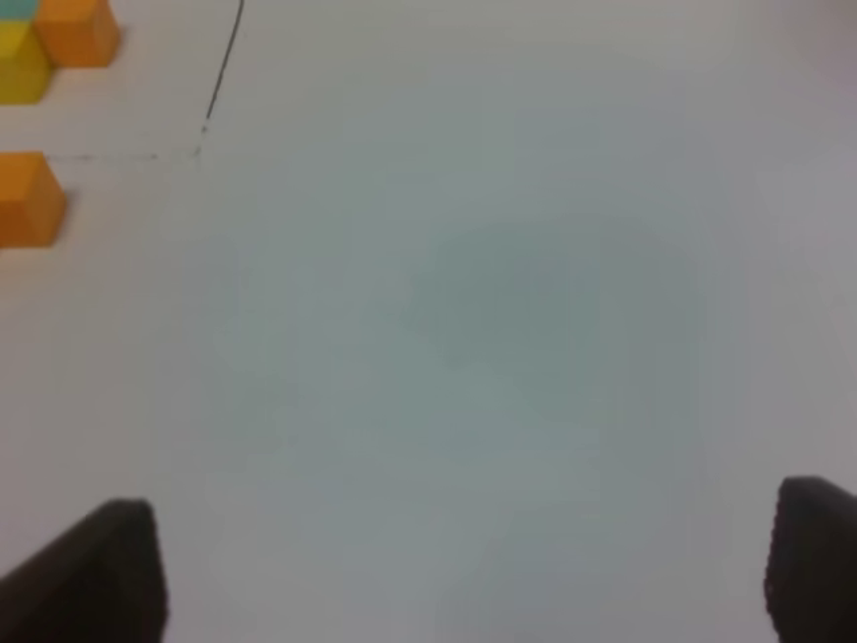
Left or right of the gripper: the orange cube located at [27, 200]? left
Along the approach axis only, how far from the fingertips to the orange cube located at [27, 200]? 27.9 centimetres
